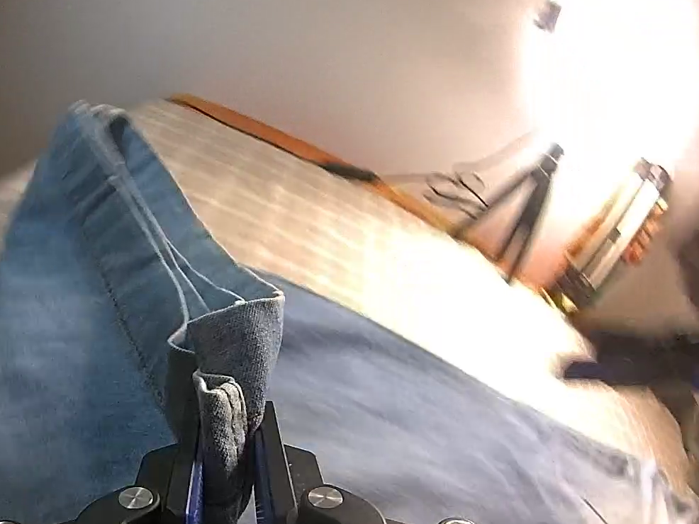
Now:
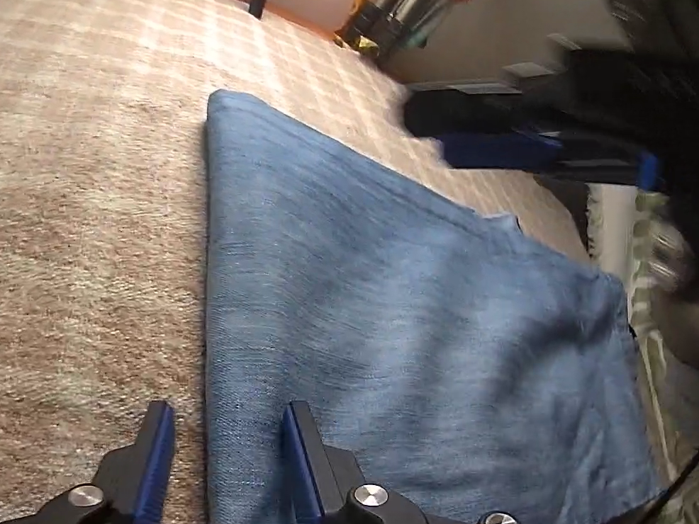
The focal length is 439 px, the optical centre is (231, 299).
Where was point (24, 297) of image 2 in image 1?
out of view
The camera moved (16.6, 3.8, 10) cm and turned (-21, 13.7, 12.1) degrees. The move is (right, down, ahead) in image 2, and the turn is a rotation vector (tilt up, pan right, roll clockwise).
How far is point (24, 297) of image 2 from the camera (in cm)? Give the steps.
Match in image 1: out of view, so can't triangulate
Estimated depth ≈ 13.9 cm
